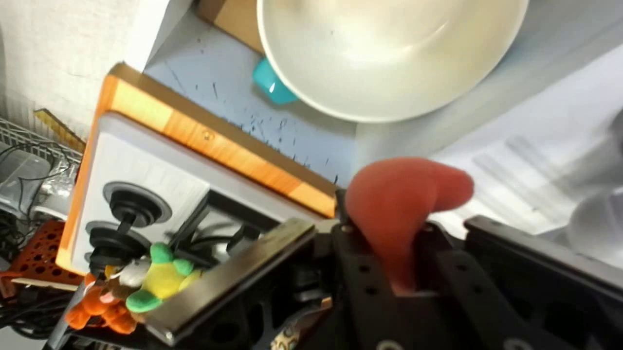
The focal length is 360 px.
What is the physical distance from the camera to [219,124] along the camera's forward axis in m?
0.218

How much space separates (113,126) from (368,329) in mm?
193

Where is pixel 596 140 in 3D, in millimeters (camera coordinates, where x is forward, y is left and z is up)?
(168, -134, 16)

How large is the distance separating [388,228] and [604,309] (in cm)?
6.1

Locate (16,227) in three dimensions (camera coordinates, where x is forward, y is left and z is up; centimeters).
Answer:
(105.6, 86.8, -15.7)

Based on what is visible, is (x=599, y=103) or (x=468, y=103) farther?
(x=468, y=103)

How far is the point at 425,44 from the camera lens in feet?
0.748

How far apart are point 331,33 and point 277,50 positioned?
0.165 feet

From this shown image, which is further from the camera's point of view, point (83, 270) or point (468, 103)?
point (83, 270)

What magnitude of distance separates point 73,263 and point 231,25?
0.326 m

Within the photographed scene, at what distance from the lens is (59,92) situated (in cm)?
108.7

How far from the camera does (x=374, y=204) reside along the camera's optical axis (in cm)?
13.0

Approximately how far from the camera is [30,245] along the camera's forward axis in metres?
1.054

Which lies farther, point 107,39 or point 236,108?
point 107,39

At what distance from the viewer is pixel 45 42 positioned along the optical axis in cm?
96.0

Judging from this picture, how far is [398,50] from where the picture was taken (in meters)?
0.237

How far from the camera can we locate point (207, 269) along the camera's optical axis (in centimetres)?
28.1

